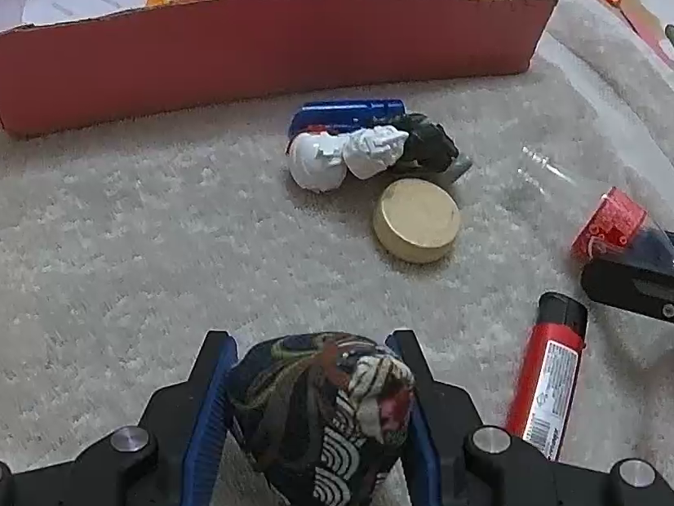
Q: With two side-by-side cameras at this spot, which would have the bigger pixel offset between views: the round tan lid or the dark patterned cloth pouch?
(a) the round tan lid (b) the dark patterned cloth pouch
A: b
Q: If a lamp at the camera lit two equally pale objects, which would get more light, the round tan lid or the dark patterned cloth pouch?
(a) the round tan lid (b) the dark patterned cloth pouch
A: b
Q: Sweeping your gaze up the frame from its lower edge, which would you notice first, the round tan lid or the red tube?
(a) the round tan lid (b) the red tube
A: b
Q: If someone pokes the left side of the round tan lid from the camera's perspective, does it slide closer or farther with respect to the red tube?
(a) farther (b) closer
A: b
Q: Moving leftward in the image from the round tan lid, is the gripper heading away from or toward the red tube?
(a) away from (b) toward
A: a
